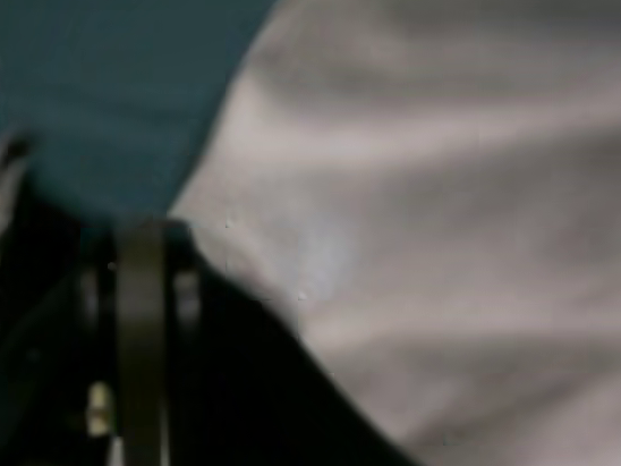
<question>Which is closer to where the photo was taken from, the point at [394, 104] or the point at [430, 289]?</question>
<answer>the point at [430, 289]</answer>
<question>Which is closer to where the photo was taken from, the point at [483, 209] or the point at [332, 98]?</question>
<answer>the point at [483, 209]</answer>
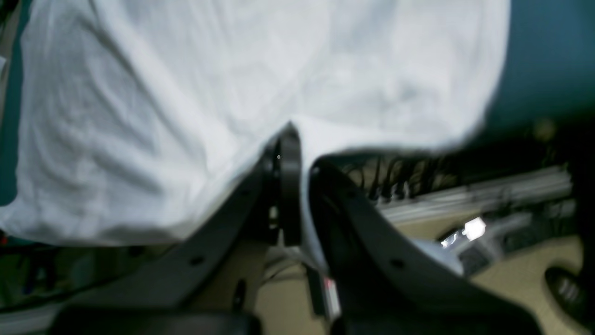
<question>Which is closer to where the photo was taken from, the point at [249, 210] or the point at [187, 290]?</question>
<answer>the point at [187, 290]</answer>
